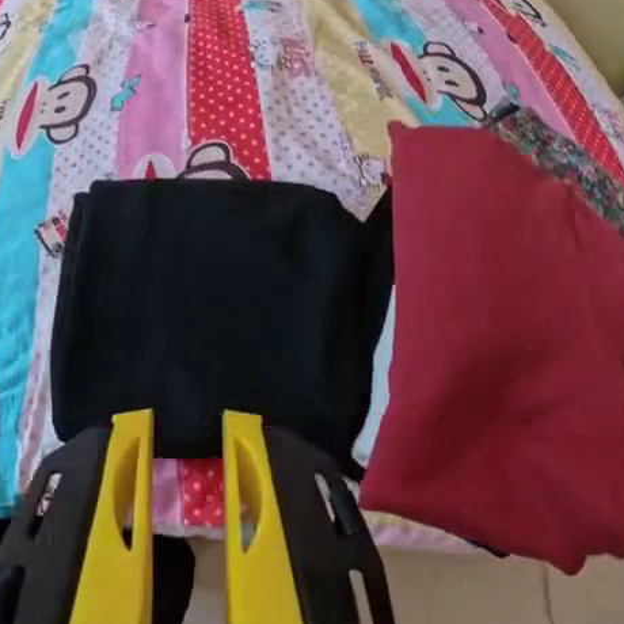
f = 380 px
(1) In the actual world, the point at (140, 110) is how far from the point at (10, 209)? Tell me briefly.
Solution: Around 0.267 m, point to point.
(2) Of the two, the point at (102, 155) and the point at (4, 491), which one is farther back? Tell me briefly.
Solution: The point at (102, 155) is further away.
(3) Report the depth value at the point at (140, 110). Tell me briefly.
Solution: That's 0.563 m.
(4) How far does the point at (88, 94) lie from the point of view of this shot? Tell me briefly.
Solution: Approximately 0.575 m.
